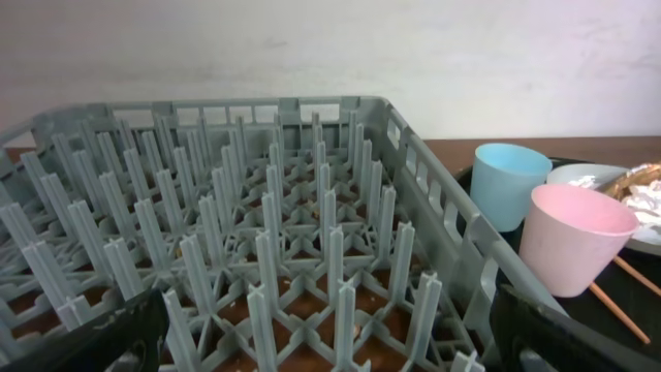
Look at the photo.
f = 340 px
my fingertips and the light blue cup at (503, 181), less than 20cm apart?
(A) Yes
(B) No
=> (B) No
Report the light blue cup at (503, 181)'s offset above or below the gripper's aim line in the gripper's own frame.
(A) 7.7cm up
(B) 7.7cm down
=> (B) 7.7cm down
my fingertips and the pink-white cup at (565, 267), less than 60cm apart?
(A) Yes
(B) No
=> (A) Yes
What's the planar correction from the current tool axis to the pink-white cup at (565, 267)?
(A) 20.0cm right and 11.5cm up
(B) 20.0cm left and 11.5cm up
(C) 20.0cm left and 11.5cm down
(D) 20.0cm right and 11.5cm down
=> (D) 20.0cm right and 11.5cm down
